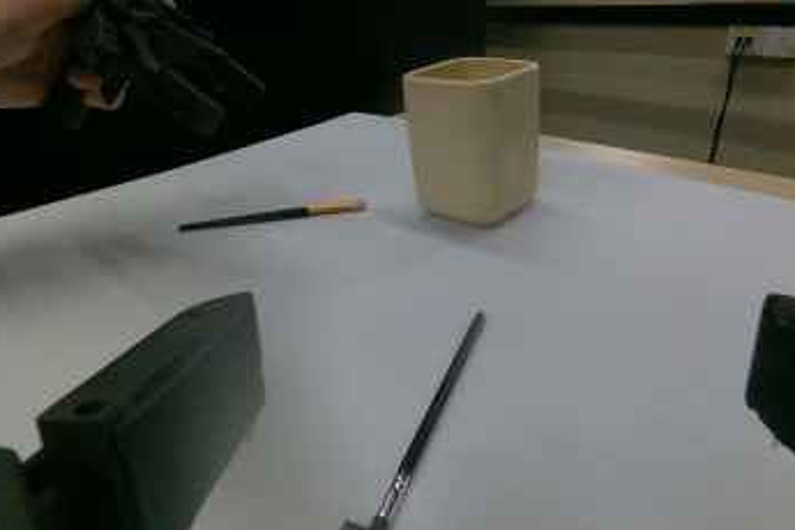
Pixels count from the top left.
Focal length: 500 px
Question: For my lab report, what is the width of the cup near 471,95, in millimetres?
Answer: around 96 millimetres

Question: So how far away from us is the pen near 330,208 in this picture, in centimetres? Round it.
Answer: around 43 centimetres

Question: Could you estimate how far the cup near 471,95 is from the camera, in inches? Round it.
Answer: around 13 inches

